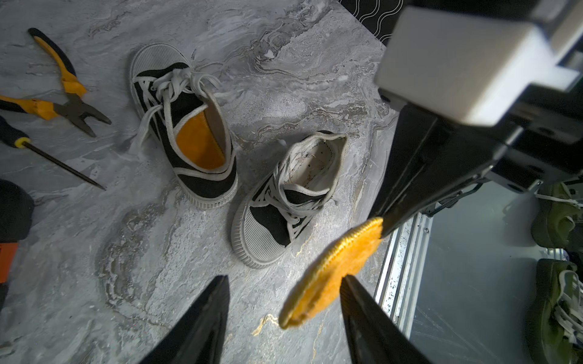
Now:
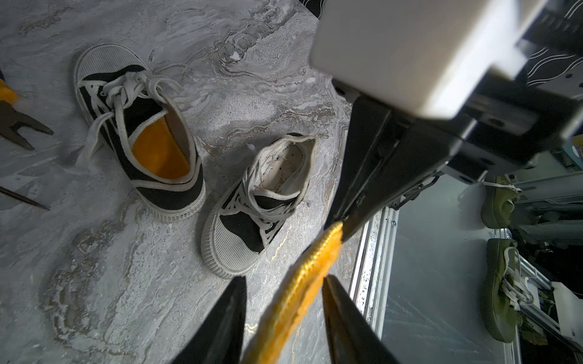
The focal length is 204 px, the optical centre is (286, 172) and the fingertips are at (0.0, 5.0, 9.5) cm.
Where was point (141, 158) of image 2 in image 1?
[183, 148]
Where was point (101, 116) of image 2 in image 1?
[151, 109]
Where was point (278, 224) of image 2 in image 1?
[305, 220]
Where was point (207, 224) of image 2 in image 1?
[238, 214]
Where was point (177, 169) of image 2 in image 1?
[213, 160]
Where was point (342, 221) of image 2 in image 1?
[383, 217]
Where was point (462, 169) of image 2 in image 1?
[509, 176]
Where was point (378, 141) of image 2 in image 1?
[423, 146]
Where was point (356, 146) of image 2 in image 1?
[401, 150]
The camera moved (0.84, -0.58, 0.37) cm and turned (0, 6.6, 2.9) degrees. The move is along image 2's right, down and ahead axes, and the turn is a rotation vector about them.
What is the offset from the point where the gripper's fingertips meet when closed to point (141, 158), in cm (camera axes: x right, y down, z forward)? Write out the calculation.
Same point in image 1: (183, 148)
Lens distortion: small
With the camera's turn undone = (183, 148) rotated by (0, -6.6, -2.9) degrees = (150, 153)
Disparity in x = 150 - 141 = 9 px, too small to triangulate
Depth ≈ 24.1 cm
Right of the camera ≈ -17.1 cm
Down from the camera ≈ -1.5 cm
Offset = (right, down, depth) - fingertips = (-17.1, -1.5, 24.1) - (0.0, 5.0, 9.5) = (-17.1, -6.5, 14.6) cm
Would closing now pinch that exact spot? no
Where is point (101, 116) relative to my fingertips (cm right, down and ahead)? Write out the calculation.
Same point in image 1: (151, 109)
Lens distortion: small, but non-square pixels can throw off triangulation
Depth ≈ 21.3 cm
Right of the camera ≈ -19.4 cm
Down from the camera ≈ -5.4 cm
Offset = (right, down, depth) - fingertips = (-19.4, -5.4, 21.3) - (0.0, 5.0, 9.5) = (-19.4, -10.4, 11.8) cm
Would closing now pinch that exact spot? no
